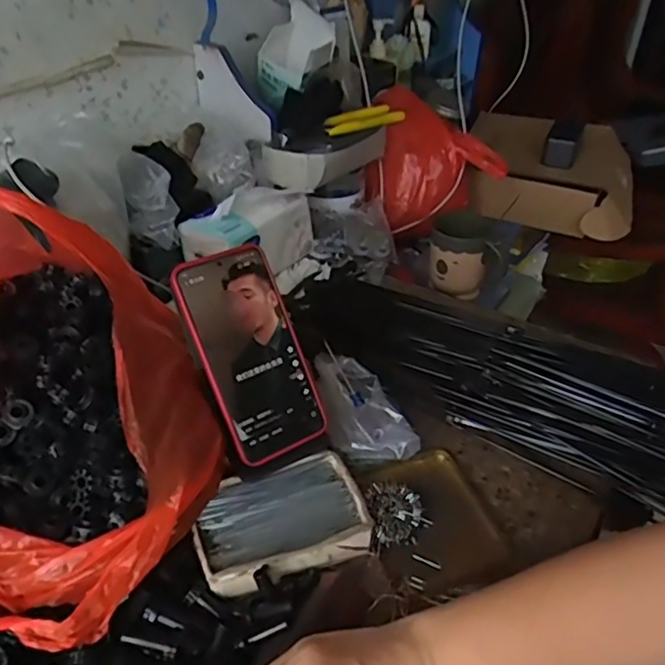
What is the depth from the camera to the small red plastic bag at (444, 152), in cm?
91.9
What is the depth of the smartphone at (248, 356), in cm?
46.4
